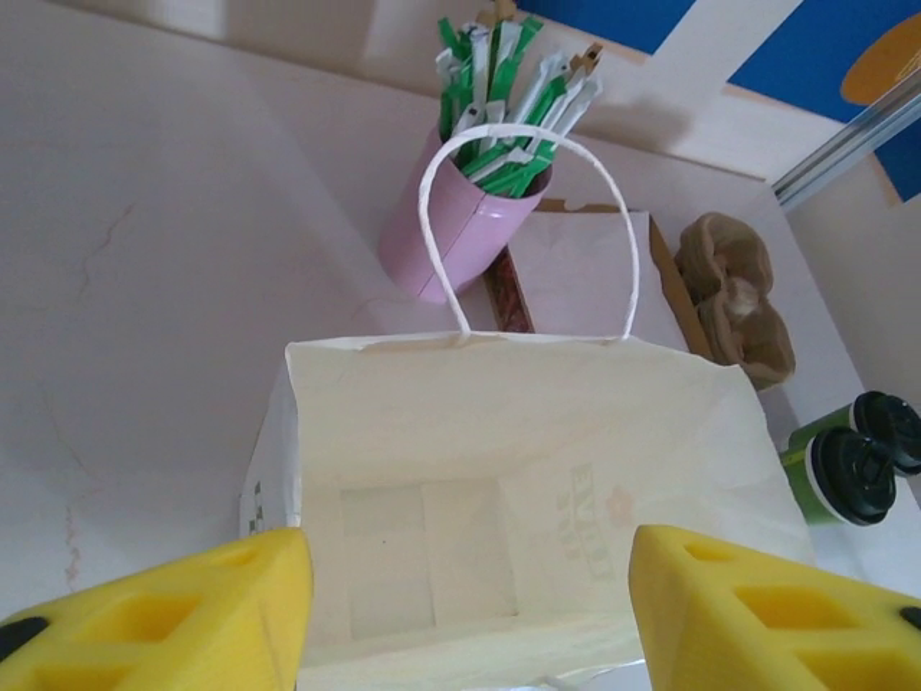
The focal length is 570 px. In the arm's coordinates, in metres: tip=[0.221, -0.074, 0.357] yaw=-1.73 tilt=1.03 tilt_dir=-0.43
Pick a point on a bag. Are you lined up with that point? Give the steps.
Bag: at (484, 471)
Spot straight below the gripper: (257, 641)
Gap right in the image ≈ 0.150 m
Gap up in the image ≈ 0.123 m
Image right, in the arm's axes = (cos(yaw), sin(yaw)) = (cos(-1.73), sin(-1.73)) = (-0.159, -0.987)
Image up, in the arm's axes = (-sin(yaw), cos(yaw)) = (0.987, -0.159)
Move = gap right × image right + gap up × image up = 0.150 × (-0.159, -0.987) + 0.123 × (0.987, -0.159) = (0.098, -0.168) m
New position = tip + move = (0.221, -0.074) + (0.098, -0.168) = (0.319, -0.242) m
Length of the move = √(0.098² + (-0.168)²) = 0.194 m
Lined up (within 0.02 m)? 0.194 ≥ 0.02, so no
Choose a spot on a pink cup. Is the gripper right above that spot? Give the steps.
Pink cup: at (475, 223)
Spot straight below the gripper: (257, 641)
Gap right in the image ≈ 0.103 m
Gap up in the image ≈ 0.289 m
Image right, in the arm's axes = (cos(yaw), sin(yaw)) = (cos(-1.73), sin(-1.73)) = (-0.159, -0.987)
Image up, in the arm's axes = (-sin(yaw), cos(yaw)) = (0.987, -0.159)
Move = gap right × image right + gap up × image up = 0.103 × (-0.159, -0.987) + 0.289 × (0.987, -0.159) = (0.269, -0.148) m
New position = tip + move = (0.221, -0.074) + (0.269, -0.148) = (0.490, -0.222) m
Length of the move = √(0.269² + (-0.148)²) = 0.307 m
Lined up (within 0.02 m)? 0.307 ≥ 0.02, so no
